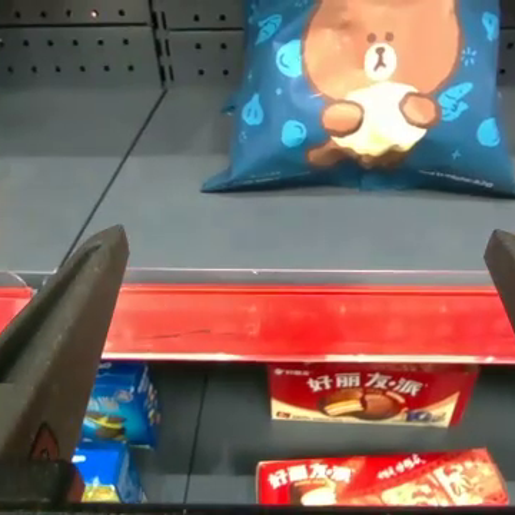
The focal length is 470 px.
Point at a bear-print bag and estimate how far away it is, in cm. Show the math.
Position in the image: (366, 97)
Endpoints: (235, 93), (497, 98)
Size in the image = sqrt((497 - 235)^2 + (98 - 93)^2) = 262 px
True size: about 16.1 cm
Depth = focal length * true size / size in the image = 470 * 16.1 / 262 = 28.9 cm
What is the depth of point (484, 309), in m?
0.25
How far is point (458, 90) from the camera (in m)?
0.28
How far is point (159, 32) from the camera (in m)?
0.46
